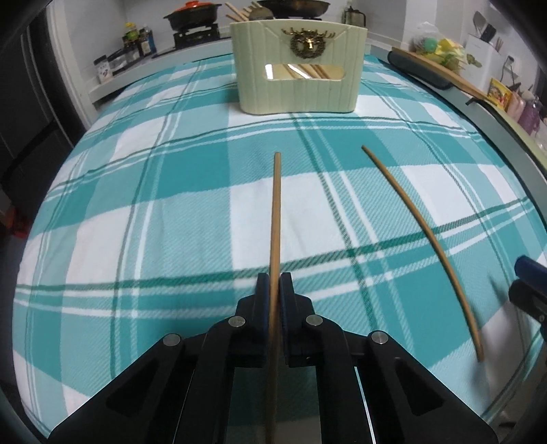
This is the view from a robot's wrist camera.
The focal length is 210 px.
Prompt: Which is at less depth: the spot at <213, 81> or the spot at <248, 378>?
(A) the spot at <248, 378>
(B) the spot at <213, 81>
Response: A

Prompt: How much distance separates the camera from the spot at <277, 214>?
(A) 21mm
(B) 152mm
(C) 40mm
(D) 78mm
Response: B

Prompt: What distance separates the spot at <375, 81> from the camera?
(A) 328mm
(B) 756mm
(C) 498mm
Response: A

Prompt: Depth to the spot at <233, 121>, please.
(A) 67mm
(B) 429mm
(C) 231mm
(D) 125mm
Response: C

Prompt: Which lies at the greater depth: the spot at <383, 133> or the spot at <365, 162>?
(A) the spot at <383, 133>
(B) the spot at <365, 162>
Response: A

